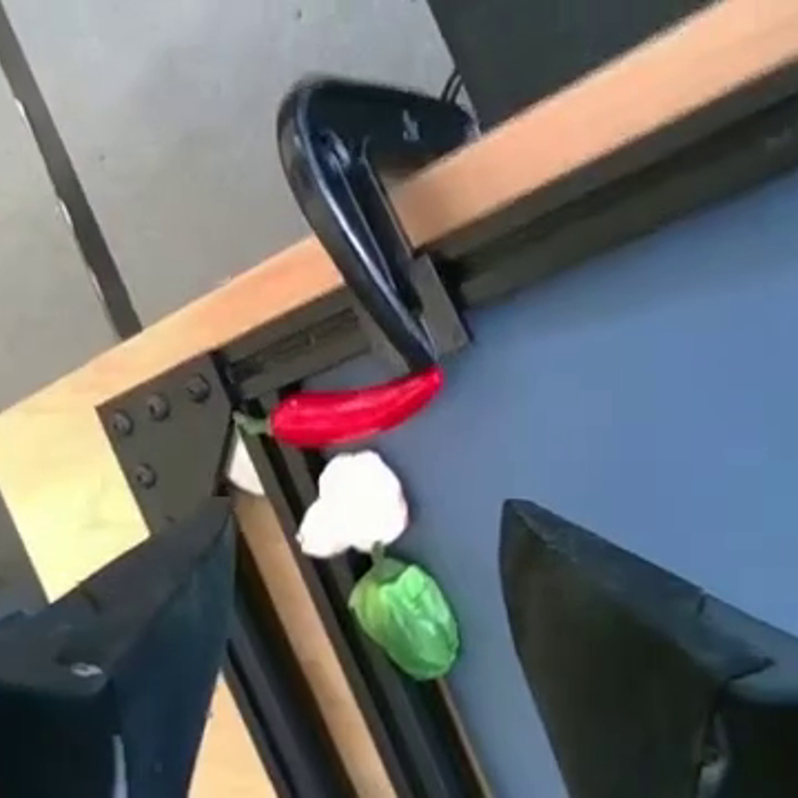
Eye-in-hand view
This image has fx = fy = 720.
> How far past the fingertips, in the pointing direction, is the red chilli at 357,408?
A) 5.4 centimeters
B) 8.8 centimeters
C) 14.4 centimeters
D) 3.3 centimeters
B
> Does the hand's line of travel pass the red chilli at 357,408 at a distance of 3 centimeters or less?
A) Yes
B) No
A
